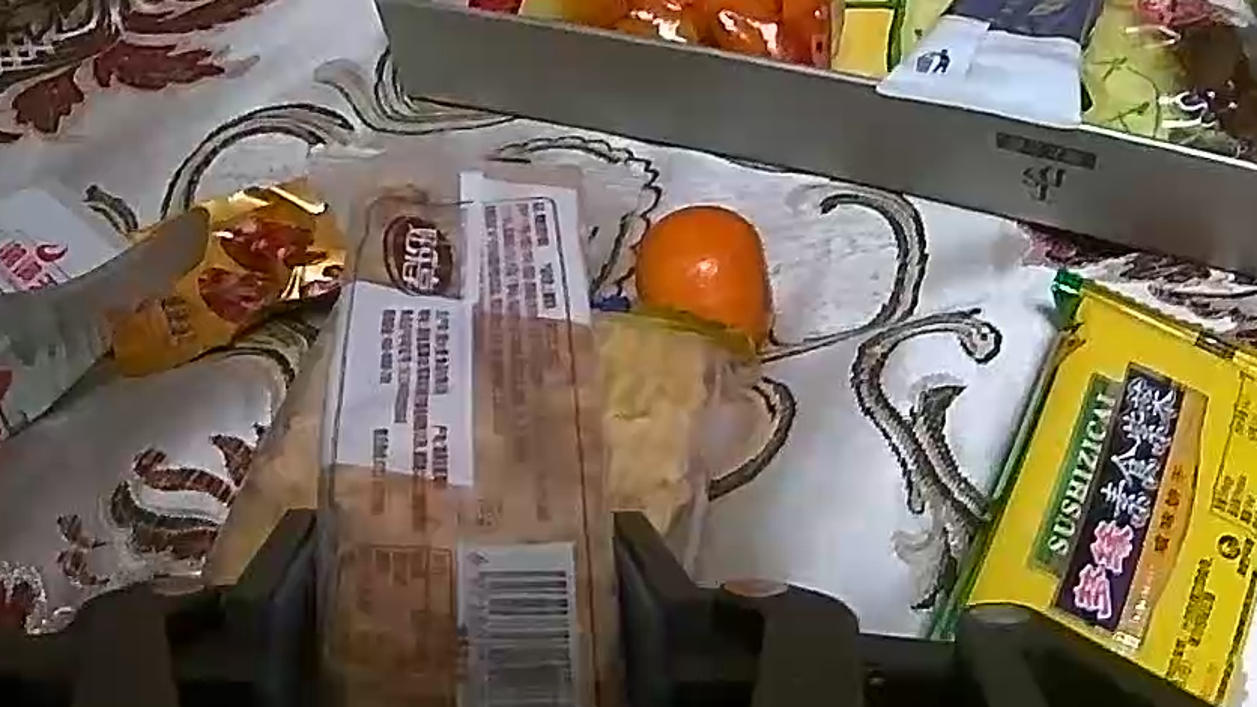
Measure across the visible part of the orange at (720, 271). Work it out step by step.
Real span ≈ 2.8 cm
Edge pixels: (640, 245), (770, 288)
Apparent span = sqrt((770 - 640)^2 + (288 - 245)^2) = 137 px
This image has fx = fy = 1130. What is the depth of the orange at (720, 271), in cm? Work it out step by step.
Distance = focal length * real span / apparent span = 1130 * 2.8 / 137 = 23.1 cm
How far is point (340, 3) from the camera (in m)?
0.349
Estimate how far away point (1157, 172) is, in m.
0.214
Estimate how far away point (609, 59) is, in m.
0.277
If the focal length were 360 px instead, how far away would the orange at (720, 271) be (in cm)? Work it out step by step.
Distance = focal length * real span / apparent span = 360 * 2.8 / 137 = 7.4 cm
